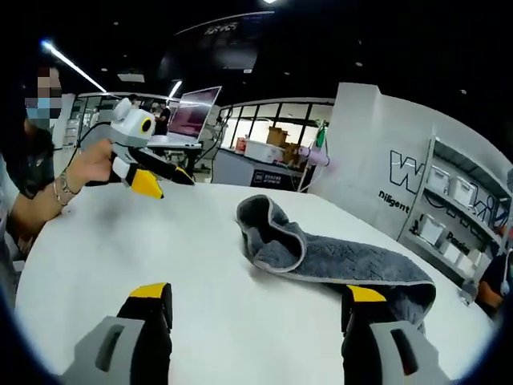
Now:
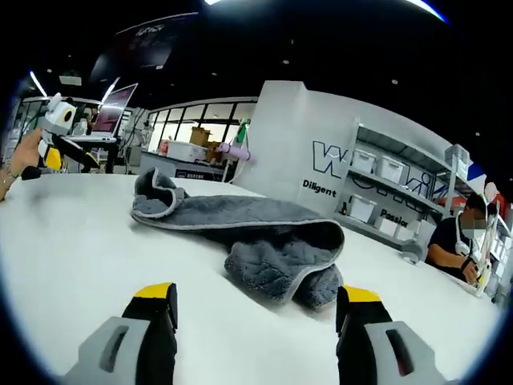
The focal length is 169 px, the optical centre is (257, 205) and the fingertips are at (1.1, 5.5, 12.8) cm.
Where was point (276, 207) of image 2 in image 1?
[392, 263]
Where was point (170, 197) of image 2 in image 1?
[297, 245]
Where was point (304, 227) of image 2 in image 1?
[412, 287]
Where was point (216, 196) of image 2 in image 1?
[334, 239]
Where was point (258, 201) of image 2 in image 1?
[376, 253]
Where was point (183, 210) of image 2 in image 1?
[307, 257]
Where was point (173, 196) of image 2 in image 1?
[301, 245]
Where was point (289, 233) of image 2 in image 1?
[398, 289]
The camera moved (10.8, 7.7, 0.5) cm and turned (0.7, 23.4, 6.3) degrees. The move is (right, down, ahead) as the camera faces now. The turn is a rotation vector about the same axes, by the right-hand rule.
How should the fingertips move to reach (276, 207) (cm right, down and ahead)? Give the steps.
Match in image 1: (392, 263)
Lens distortion: too large to triangulate
Estimated depth: about 27.5 cm
Right of the camera = (x - centre x) * depth / focal length = (276 - 257) * 27.5 / 169 = 3.1 cm
Down from the camera = (y - centre y) * depth / focal length = (207 - 205) * 27.5 / 169 = 0.3 cm
From the fingertips = (right, down, depth) - fingertips = (3.1, 0.3, 27.5) - (1.1, 5.5, 12.8) = (2.0, -5.2, 14.7) cm
Between the fingers? no
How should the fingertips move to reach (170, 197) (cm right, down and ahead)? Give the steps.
Match in image 1: (297, 245)
Lens distortion: too large to triangulate
Estimated depth: about 26.3 cm
Right of the camera: about -14.9 cm
Down from the camera: about -1.4 cm
From the fingertips = (right, down, depth) - fingertips = (-14.9, -1.4, 26.3) - (1.1, 5.5, 12.8) = (-16.0, -6.9, 13.5) cm
Between the fingers? no
